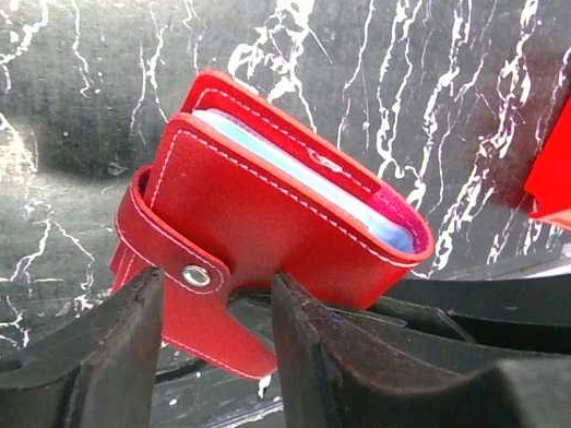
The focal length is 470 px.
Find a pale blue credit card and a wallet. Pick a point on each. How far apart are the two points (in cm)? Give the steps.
Pale blue credit card: pixel (232, 128), depth ~ 12.4 cm
Wallet: pixel (235, 215), depth ~ 13.2 cm
Gap across the image ~ 2.3 cm
Depth gap = 13.2 - 12.4 = 0.8 cm
Total distance = sqrt(gap across the image**2 + depth gap**2) = sqrt(2.3**2 + 0.8**2) = 2.4 cm
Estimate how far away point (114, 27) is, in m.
0.251
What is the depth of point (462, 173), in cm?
44.6
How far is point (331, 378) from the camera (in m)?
0.073
